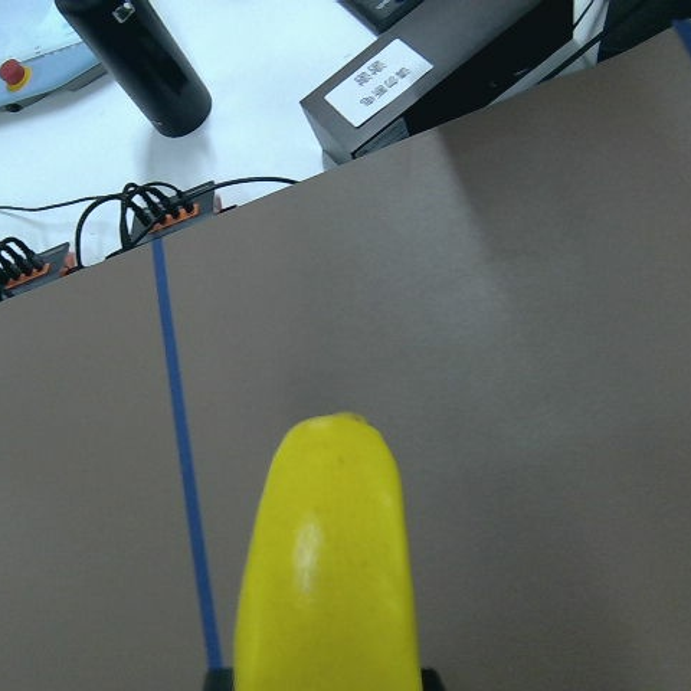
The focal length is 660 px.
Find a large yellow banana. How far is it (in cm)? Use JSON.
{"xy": [354, 565], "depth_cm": 14.0}
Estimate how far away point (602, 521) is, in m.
0.357
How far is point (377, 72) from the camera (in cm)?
56.1
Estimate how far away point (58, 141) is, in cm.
78.5
